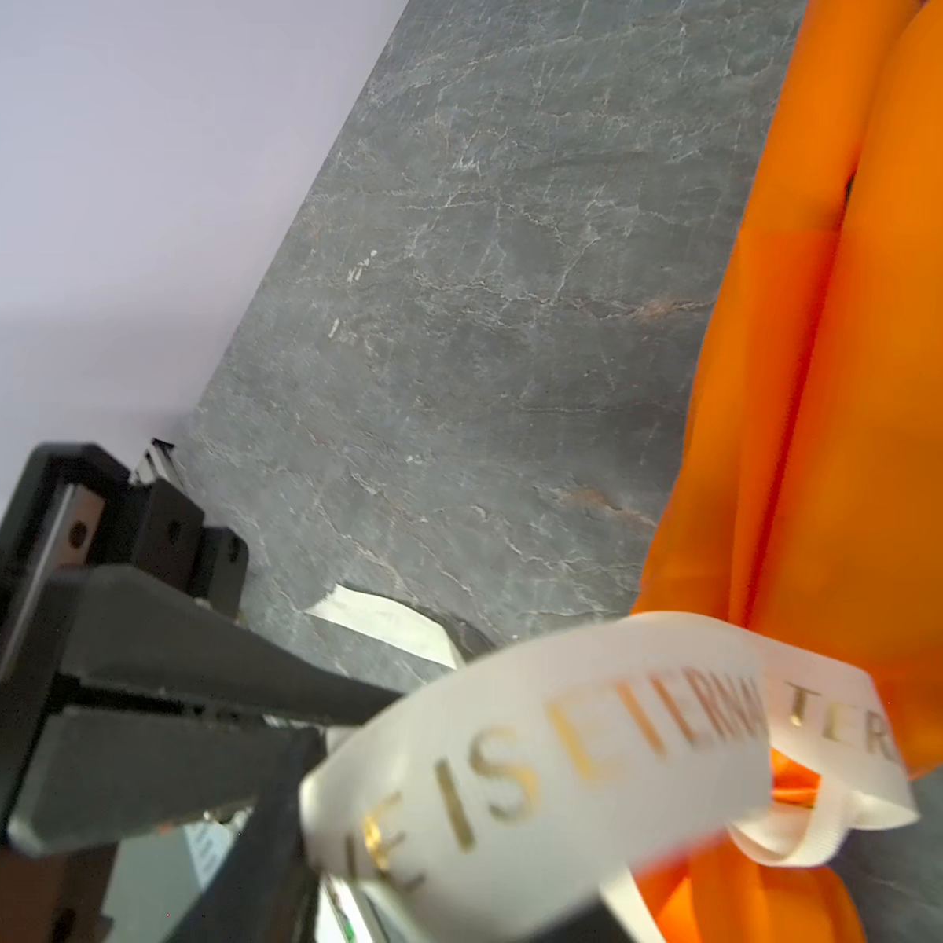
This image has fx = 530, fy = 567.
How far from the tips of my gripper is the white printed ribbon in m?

Approx. 0.042m

